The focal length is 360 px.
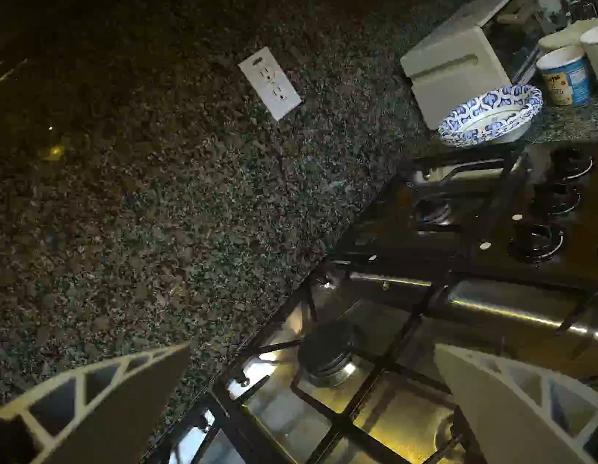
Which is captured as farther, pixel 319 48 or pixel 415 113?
pixel 415 113

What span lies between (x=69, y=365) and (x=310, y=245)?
1.412 feet

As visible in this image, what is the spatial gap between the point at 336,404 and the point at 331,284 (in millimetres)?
209

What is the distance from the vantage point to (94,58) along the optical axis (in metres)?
0.471

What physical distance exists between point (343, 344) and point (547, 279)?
9.43 inches

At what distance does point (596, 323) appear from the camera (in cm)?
28.3

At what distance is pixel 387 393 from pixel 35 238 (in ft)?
1.552

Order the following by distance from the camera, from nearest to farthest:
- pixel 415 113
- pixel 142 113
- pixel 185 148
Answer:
pixel 142 113, pixel 185 148, pixel 415 113

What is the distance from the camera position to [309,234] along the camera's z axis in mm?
674

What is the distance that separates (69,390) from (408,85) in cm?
88.4

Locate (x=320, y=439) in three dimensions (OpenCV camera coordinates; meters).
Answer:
(0.021, 0.214, 0.350)

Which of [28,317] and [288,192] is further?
[288,192]

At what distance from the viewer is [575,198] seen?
1.286ft

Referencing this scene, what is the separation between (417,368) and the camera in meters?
0.355

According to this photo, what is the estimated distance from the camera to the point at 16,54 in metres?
0.415

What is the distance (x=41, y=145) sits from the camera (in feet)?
1.450

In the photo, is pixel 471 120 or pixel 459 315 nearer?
pixel 459 315

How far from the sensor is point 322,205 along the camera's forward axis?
69.0 cm

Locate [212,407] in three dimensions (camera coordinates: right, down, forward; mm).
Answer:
(-122, 242, 477)

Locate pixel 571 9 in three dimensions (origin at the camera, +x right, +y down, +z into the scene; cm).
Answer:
(63.3, -52.9, 71.0)

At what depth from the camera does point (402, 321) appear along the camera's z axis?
0.413 m

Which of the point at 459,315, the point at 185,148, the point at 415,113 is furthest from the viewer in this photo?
the point at 415,113

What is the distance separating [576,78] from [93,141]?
775mm
